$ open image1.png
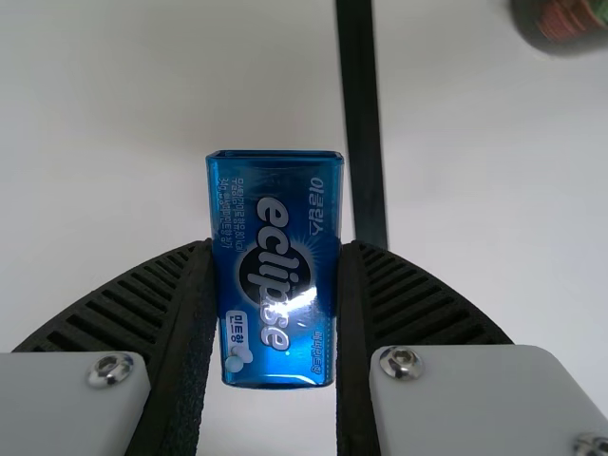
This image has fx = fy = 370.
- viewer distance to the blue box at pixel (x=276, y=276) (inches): 4.3
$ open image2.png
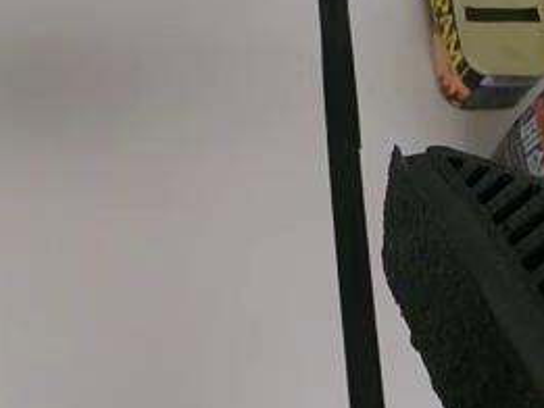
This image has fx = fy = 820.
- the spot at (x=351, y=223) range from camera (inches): 18.4
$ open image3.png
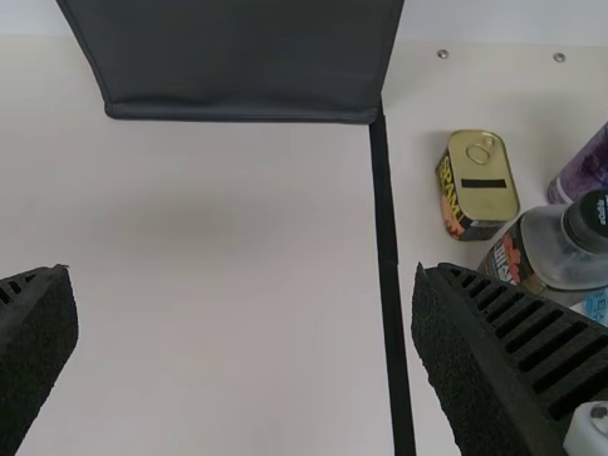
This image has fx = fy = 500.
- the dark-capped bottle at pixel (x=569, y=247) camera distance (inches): 13.7
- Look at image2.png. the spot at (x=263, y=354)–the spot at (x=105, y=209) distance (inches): 4.6
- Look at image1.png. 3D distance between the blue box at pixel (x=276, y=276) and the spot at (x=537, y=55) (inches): 6.9
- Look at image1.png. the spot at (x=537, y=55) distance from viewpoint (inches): 7.2
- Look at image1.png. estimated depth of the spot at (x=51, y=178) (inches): 8.3
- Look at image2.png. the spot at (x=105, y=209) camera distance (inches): 17.8
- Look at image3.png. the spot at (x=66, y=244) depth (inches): 18.4
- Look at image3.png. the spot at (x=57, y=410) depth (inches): 15.7
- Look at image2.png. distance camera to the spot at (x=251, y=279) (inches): 17.7
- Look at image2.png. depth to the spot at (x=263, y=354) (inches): 17.3
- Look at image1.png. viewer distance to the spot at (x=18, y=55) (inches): 7.7
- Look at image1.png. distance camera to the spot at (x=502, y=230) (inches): 8.0
